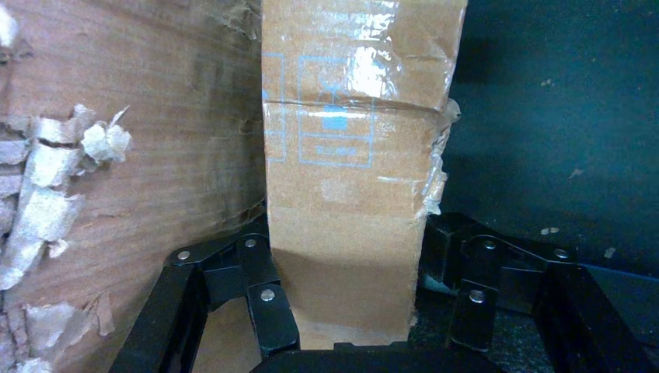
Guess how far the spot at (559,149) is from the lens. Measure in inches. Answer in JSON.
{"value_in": 9.5}

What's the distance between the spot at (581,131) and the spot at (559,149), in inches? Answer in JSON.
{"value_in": 0.7}

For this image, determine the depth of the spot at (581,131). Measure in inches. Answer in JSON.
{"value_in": 9.3}

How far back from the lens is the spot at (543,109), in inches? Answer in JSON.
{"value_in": 9.4}

